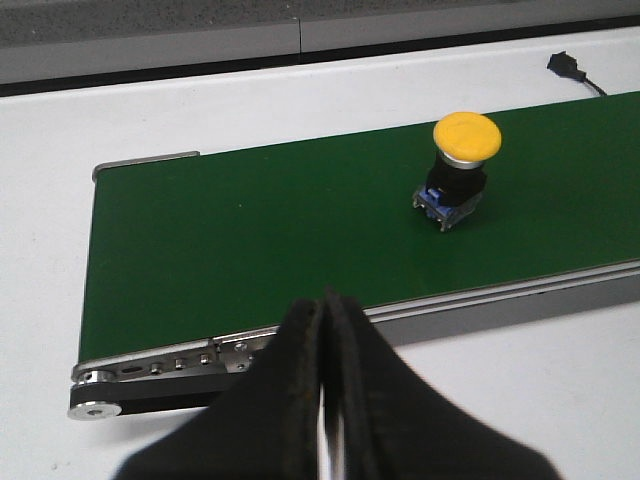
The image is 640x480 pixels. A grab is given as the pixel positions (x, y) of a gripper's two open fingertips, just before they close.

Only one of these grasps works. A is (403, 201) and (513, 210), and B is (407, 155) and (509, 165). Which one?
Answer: B

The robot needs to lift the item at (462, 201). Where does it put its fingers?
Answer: [[410, 153], [507, 180]]

